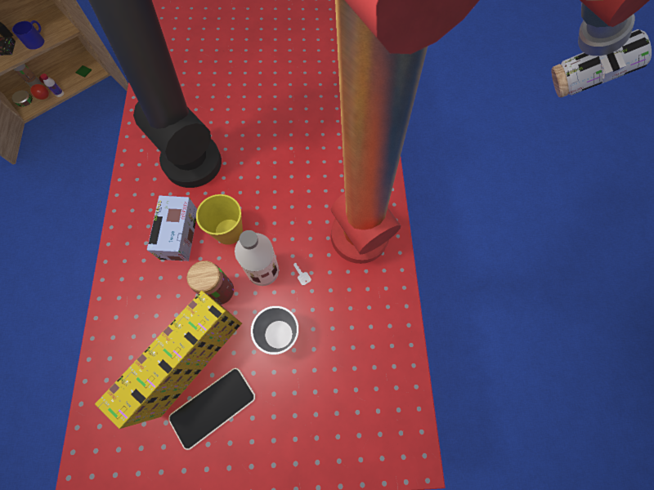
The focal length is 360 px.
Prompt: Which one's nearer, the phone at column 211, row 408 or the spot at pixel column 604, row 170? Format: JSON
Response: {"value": "phone at column 211, row 408"}

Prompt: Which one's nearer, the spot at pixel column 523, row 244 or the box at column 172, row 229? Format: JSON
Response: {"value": "box at column 172, row 229"}

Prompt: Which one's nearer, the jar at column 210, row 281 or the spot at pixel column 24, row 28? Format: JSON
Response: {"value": "jar at column 210, row 281"}

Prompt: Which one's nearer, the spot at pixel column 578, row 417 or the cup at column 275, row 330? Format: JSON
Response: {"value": "cup at column 275, row 330"}

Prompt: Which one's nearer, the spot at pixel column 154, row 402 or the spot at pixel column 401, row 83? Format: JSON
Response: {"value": "spot at pixel column 401, row 83"}

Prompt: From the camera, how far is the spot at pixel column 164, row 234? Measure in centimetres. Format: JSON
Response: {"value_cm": 73.2}

